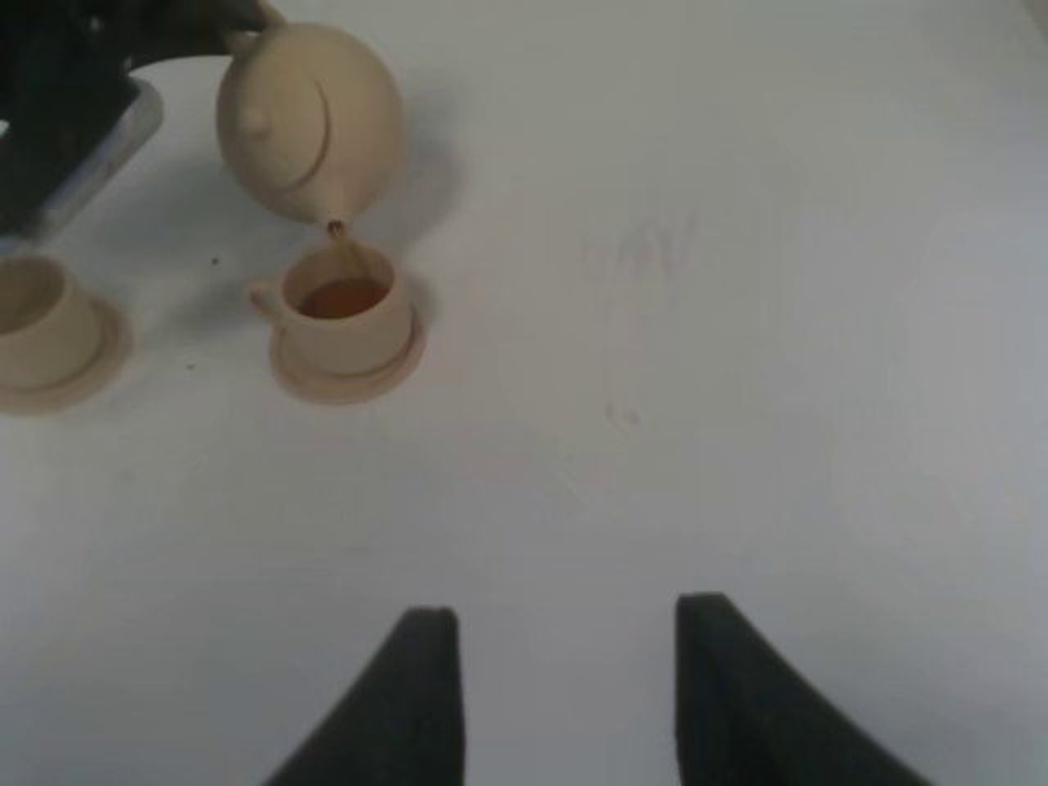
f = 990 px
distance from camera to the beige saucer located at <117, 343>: 49.1 centimetres.
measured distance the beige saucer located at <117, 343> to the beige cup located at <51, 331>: 4.5 centimetres.
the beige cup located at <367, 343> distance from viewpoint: 45.2 centimetres.
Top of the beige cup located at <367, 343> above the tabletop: 4.6 centimetres.
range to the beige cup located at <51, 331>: 44.8 centimetres.
